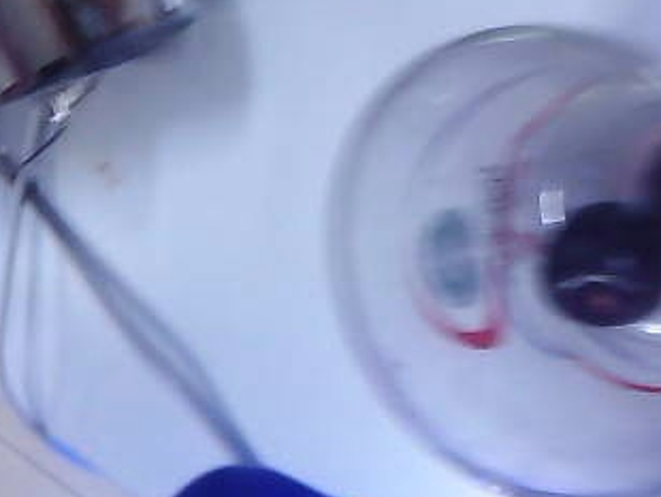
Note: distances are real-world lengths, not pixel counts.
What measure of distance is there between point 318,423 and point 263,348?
0.03 metres

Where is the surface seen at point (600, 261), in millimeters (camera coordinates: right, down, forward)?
(58, 3, 209)

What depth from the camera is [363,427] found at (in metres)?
0.29

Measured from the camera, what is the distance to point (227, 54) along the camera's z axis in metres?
0.30

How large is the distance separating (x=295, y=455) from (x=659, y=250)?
0.15m

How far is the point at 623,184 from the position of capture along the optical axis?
0.21 meters

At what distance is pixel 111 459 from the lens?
0.36 m

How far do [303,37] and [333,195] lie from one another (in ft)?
0.16

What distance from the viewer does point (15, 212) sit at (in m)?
0.37

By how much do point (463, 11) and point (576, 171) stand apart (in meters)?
0.06

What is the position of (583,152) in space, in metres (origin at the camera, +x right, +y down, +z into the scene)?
(0.057, -0.022, 0.217)

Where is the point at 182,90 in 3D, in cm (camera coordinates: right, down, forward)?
(-4.9, -5.2, 31.6)

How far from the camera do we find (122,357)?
0.35 metres

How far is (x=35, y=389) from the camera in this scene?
0.38m

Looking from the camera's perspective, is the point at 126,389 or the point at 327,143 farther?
the point at 126,389

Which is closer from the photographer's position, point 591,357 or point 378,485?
point 591,357

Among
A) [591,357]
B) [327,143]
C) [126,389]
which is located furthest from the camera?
[126,389]

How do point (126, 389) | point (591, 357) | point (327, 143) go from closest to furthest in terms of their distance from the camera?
1. point (591, 357)
2. point (327, 143)
3. point (126, 389)

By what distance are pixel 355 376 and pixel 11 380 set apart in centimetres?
16.2

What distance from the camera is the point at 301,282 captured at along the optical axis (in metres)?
0.30

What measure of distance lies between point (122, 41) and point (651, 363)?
0.17 m

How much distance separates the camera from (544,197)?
0.730 feet
